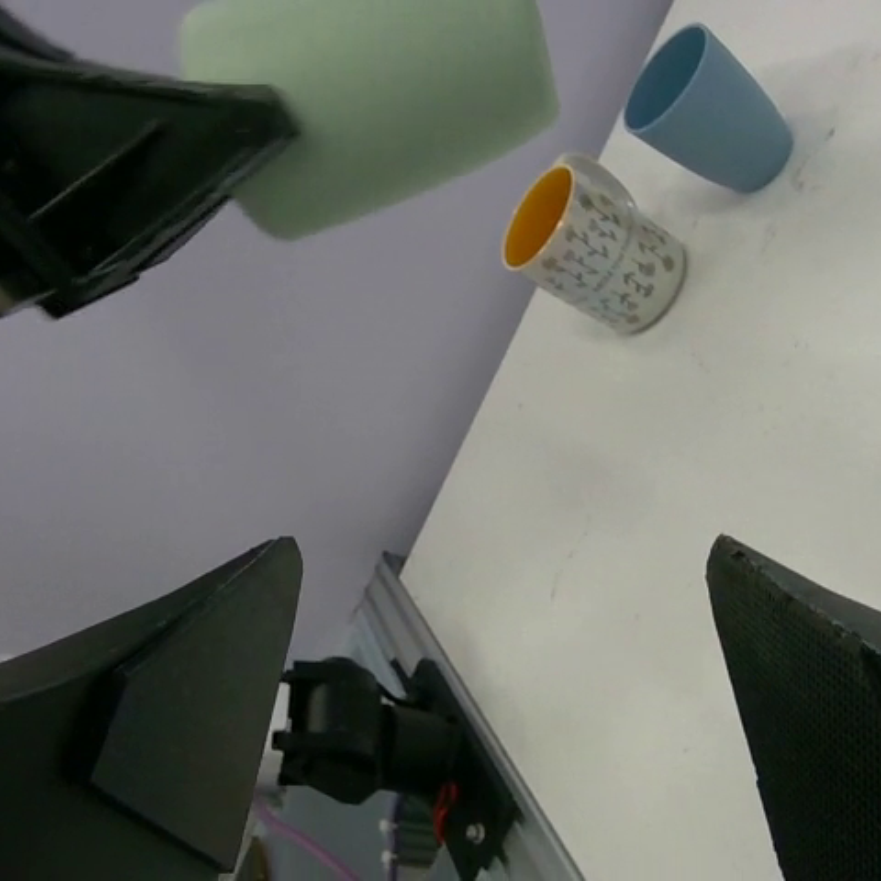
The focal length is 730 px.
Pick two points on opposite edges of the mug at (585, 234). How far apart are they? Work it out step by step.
True size ≈ 13.9 cm
Opposite edges: (524, 198), (679, 289)
Apparent size = √((679 − 524)² + (289 − 198)²) = 180 px
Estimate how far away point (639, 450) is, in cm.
53.1
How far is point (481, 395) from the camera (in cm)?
82.6
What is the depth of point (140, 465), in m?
0.701
